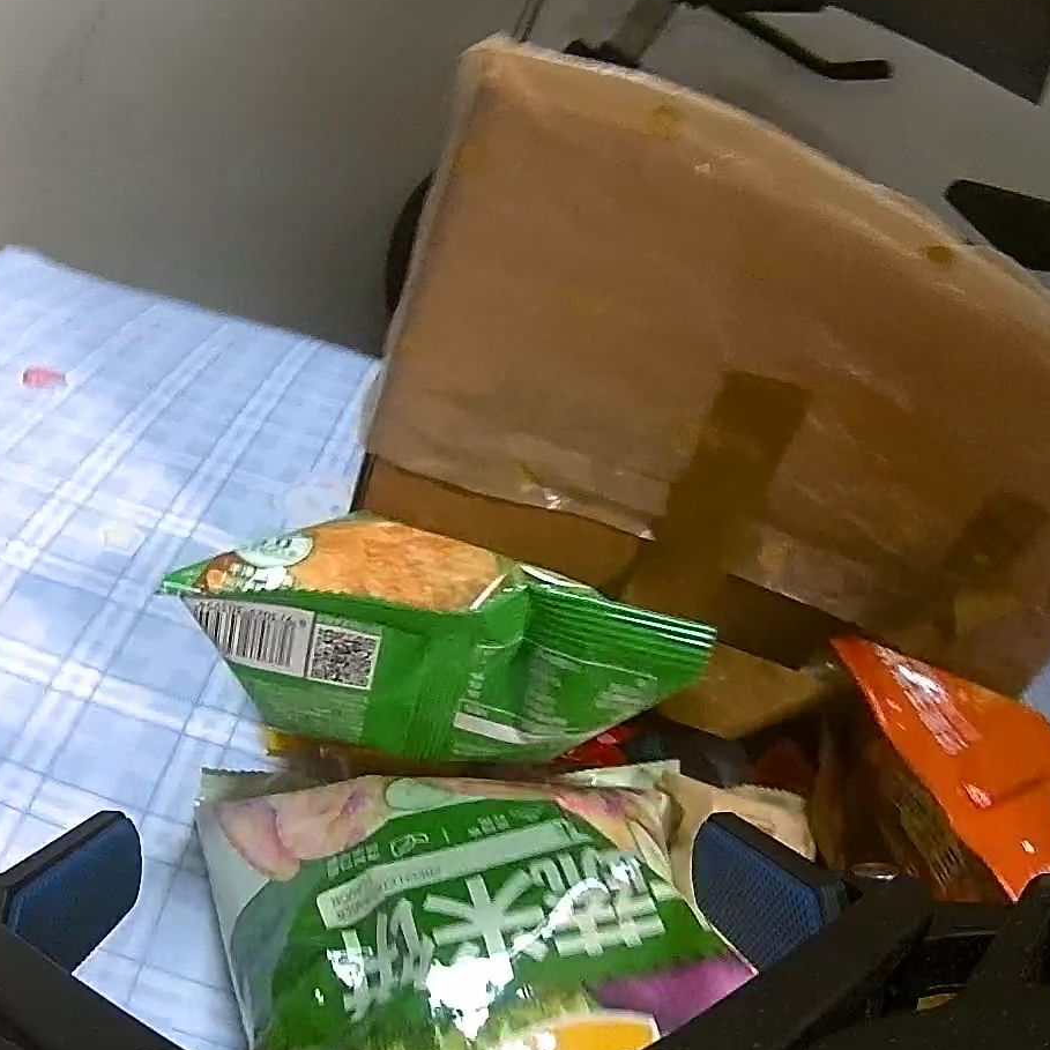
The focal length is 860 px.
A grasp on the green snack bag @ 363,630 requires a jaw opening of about 0.055 meters.
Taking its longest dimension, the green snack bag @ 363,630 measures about 0.120 meters.
